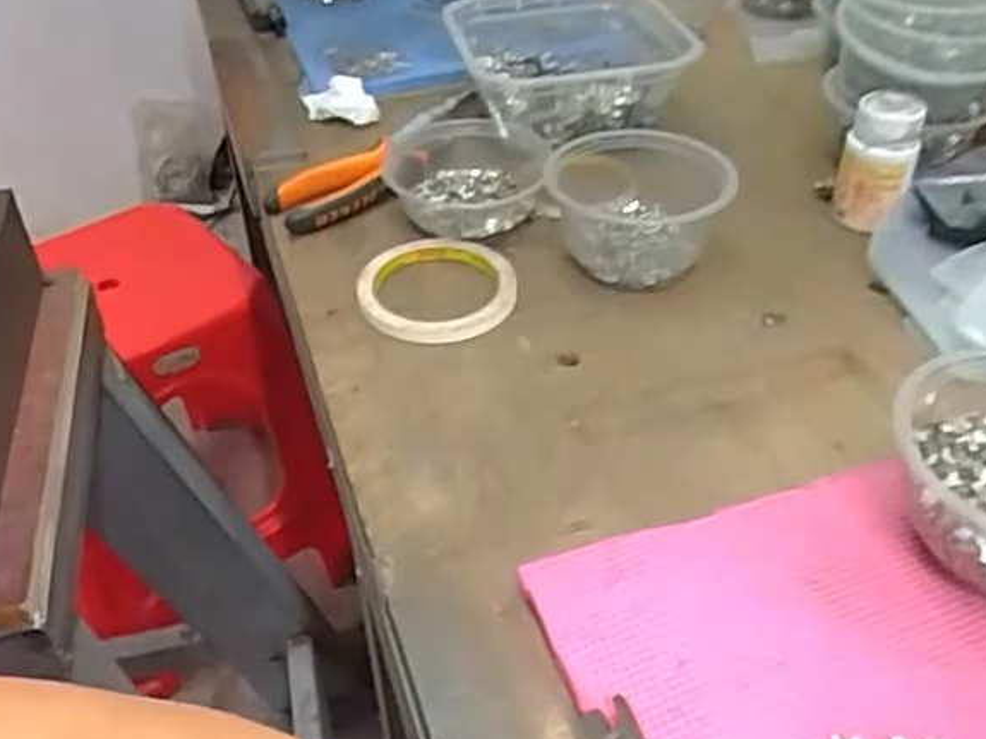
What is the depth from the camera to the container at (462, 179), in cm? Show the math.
Opposite edges: (381, 174), (543, 174)
Physical span across the view ~ 11.2 cm
Apparent span = 543 - 381 = 162 px
Focal length ~ 960 px
Depth = focal length * physical span / apparent span = 960 * 11.2 / 162 = 66.4 cm
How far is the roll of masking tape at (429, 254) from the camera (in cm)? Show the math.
Opposite edges: (355, 292), (517, 292)
Physical span across the view ~ 10.1 cm
Apparent span = 517 - 355 = 162 px
Depth = focal length * physical span / apparent span = 960 * 10.1 / 162 = 59.9 cm
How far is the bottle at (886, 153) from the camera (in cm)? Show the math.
Opposite edges: (894, 89), (858, 233)
Physical span across the view ~ 9.6 cm
Apparent span = sqrt((894 - 858)**2 + (233 - 89)**2) = 148 px
Depth = focal length * physical span / apparent span = 960 * 9.6 / 148 = 62.3 cm
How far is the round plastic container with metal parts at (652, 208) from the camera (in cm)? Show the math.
Opposite edges: (543, 183), (739, 183)
Physical span across the view ~ 12.7 cm
Apparent span = 739 - 543 = 196 px
Depth = focal length * physical span / apparent span = 960 * 12.7 / 196 = 62.2 cm
